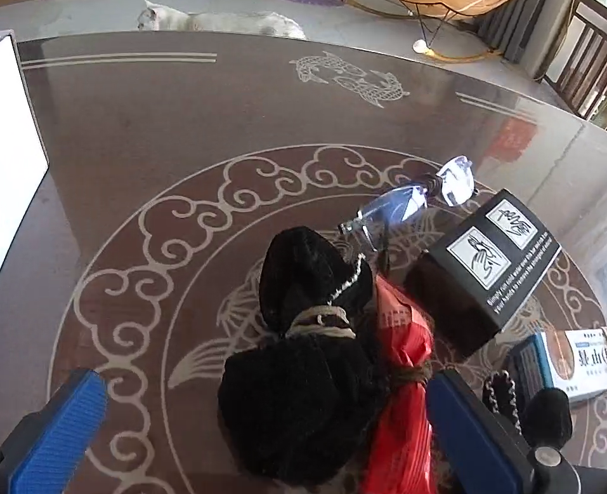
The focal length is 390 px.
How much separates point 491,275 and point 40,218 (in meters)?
0.250

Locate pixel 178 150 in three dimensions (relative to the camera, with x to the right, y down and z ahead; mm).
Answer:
(-81, -64, 241)

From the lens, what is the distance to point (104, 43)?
1.065 ft

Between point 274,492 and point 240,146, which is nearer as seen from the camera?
point 274,492

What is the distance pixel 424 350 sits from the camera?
16.1cm

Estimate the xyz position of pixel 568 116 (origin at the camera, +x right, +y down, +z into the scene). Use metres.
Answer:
(0.392, -0.191, 0.452)

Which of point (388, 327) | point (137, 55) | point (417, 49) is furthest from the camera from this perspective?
point (417, 49)

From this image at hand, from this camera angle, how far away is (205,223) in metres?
0.210

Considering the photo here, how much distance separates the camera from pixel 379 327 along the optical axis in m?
0.170

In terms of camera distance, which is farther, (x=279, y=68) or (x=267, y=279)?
(x=279, y=68)

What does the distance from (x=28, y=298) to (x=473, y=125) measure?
15.14 inches

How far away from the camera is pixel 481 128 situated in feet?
1.127

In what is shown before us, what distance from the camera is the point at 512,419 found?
5.42 inches

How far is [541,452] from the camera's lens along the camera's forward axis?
2.60 inches

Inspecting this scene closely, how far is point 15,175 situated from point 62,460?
0.561 ft

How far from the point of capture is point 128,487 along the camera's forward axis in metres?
0.123

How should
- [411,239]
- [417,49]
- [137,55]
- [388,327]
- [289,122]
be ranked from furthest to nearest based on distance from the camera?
[417,49] > [137,55] > [289,122] > [411,239] > [388,327]

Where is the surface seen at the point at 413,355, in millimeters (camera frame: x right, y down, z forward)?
(48, 46, 160)

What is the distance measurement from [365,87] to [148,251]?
9.89 inches

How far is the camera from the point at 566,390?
164mm

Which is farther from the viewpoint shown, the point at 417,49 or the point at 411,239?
the point at 417,49

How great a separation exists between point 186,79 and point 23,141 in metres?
0.157

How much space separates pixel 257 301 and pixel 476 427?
126 mm
